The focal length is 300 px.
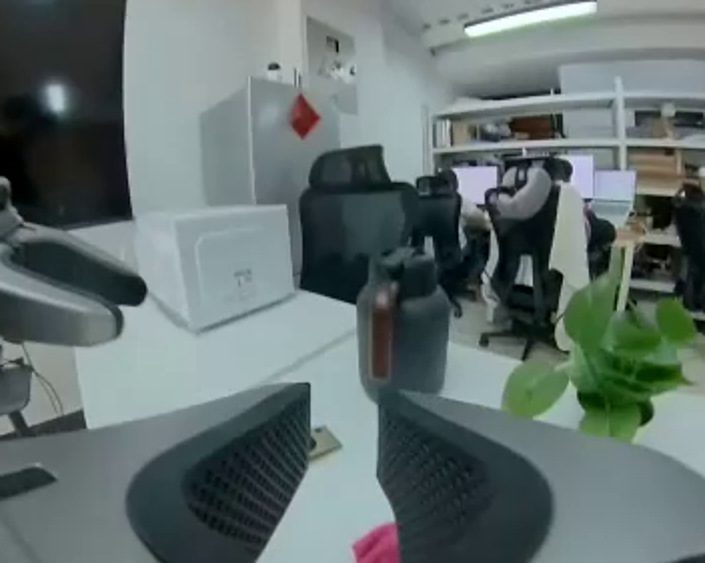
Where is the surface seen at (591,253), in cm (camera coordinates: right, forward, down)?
(144.0, 154.7, -13.0)

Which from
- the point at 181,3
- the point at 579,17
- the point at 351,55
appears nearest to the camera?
the point at 181,3

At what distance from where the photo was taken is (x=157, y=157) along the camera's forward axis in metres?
1.272

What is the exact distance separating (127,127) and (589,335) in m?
1.752

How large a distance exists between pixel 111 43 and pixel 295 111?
76.8 cm

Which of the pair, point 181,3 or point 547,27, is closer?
point 181,3

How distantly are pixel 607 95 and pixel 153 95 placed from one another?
3.466 metres

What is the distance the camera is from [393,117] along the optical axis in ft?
8.533

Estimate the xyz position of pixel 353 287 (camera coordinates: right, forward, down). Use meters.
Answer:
(0.004, 1.178, 0.024)

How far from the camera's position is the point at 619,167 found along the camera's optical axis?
2001mm

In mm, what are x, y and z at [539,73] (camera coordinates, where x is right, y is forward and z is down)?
(2463, 2988, -2613)

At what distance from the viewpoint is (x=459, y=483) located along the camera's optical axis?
71 millimetres

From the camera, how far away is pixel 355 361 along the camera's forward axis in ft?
1.845

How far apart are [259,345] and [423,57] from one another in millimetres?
3665

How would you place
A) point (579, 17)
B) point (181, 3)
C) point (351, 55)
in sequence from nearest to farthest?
1. point (181, 3)
2. point (351, 55)
3. point (579, 17)

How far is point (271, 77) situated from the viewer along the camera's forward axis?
1197 millimetres

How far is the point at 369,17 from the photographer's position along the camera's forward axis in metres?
1.842

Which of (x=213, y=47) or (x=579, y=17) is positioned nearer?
(x=213, y=47)

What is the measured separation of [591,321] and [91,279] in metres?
0.403

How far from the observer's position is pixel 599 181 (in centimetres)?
186.3

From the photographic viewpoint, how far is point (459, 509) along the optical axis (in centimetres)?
7.0

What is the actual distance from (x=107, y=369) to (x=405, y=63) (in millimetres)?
3402

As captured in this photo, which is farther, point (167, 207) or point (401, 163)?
point (401, 163)
